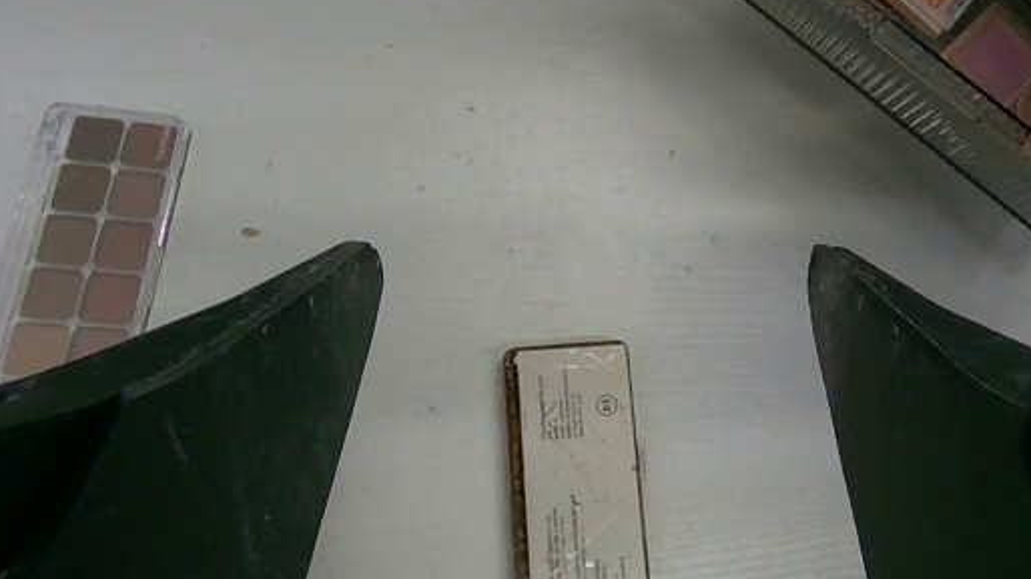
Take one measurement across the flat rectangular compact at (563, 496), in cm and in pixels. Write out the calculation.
Real size: about 5.3 cm
Edge pixels: (509, 499), (642, 492)
Size in the image = sqrt((642 - 509)^2 + (499 - 492)^2) = 133 px
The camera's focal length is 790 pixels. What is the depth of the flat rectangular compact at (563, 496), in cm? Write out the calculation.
Depth = focal length * real size / size in the image = 790 * 5.3 / 133 = 31.5 cm
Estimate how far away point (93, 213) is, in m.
0.311
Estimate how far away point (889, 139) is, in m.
0.397
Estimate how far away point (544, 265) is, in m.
0.344
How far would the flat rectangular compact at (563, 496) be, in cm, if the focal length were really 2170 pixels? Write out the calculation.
Depth = focal length * real size / size in the image = 2170 * 5.3 / 133 = 86.5 cm
